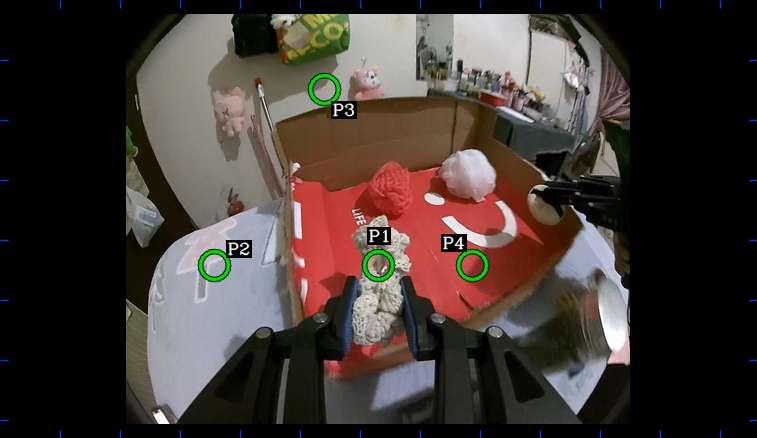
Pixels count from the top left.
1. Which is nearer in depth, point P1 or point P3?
point P1
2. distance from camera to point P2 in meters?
0.214
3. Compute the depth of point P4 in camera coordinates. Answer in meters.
0.207
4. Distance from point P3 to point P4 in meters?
1.092
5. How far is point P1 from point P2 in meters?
0.270
